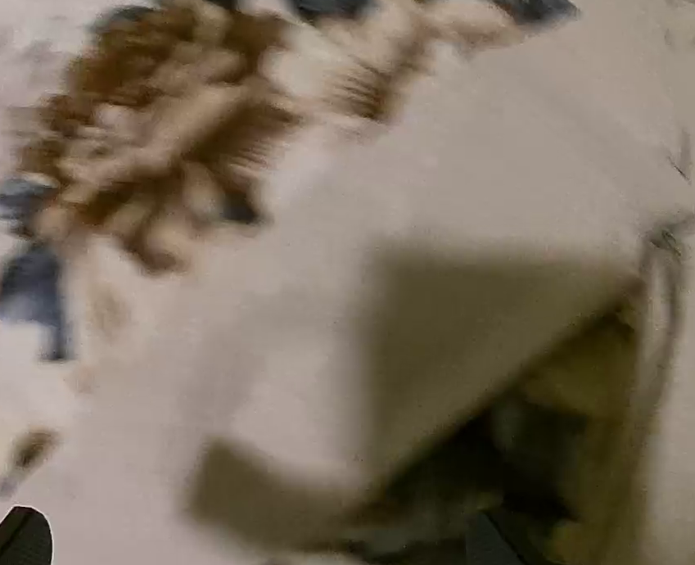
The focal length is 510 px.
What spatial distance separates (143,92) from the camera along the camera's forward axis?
0.707ft

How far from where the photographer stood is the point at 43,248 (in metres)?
0.200

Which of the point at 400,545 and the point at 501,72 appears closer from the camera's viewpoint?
the point at 400,545

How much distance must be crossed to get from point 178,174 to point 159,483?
12.8cm

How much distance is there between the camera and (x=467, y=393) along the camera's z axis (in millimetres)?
176

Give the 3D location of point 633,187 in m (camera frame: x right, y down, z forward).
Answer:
(0.126, -0.046, 0.194)

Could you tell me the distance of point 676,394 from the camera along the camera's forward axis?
0.174 meters

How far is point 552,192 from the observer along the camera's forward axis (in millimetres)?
196

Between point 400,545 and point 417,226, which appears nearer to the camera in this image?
point 400,545

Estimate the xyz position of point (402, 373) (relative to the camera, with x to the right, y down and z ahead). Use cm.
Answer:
(2.0, 3.2, 17.8)

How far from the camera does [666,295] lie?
0.185 meters

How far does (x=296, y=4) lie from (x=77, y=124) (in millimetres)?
123

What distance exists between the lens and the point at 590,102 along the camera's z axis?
0.207m

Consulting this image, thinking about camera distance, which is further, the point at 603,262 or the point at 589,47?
the point at 589,47

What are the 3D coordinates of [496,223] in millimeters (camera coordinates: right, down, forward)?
(59, -24, 193)

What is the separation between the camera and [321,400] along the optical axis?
0.177 meters

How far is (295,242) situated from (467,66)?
11.6 cm

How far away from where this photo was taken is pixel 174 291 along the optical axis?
0.626 feet

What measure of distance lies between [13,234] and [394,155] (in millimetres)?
179

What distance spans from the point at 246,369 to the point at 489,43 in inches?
7.32

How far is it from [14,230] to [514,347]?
0.745 feet
